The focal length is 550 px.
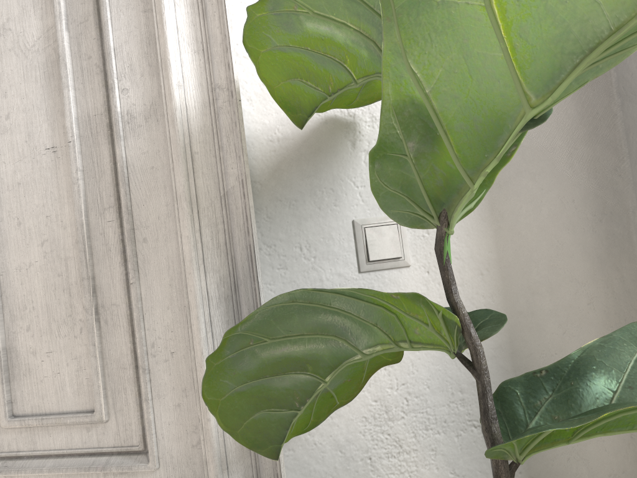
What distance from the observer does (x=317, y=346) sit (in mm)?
603

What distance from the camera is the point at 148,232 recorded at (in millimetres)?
819

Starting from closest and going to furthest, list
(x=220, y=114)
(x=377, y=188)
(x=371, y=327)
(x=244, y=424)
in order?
(x=377, y=188)
(x=371, y=327)
(x=244, y=424)
(x=220, y=114)

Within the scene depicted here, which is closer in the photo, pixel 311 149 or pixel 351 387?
pixel 351 387

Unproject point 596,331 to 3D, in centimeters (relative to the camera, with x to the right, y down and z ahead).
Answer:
(44, 14, 88)

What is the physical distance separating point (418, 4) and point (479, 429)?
667 millimetres

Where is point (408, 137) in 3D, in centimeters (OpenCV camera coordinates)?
(7, -9, 45)

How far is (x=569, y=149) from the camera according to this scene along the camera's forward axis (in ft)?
2.93

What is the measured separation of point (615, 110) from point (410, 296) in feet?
2.13

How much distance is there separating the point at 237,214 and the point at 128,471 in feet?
1.36

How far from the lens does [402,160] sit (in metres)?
0.47

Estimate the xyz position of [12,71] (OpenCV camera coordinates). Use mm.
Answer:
(-507, -284, 913)

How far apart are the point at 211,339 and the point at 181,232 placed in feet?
0.52

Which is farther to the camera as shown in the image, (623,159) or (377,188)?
(623,159)

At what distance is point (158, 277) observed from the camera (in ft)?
2.67

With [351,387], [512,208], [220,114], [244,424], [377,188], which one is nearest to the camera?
[377,188]

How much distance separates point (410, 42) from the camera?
15.5 inches

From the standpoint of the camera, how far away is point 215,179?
0.80 metres

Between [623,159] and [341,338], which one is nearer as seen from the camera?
[341,338]

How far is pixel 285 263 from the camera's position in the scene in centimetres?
81

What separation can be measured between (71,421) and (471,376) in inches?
24.5

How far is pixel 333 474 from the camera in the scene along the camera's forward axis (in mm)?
802

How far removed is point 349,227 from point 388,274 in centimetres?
9
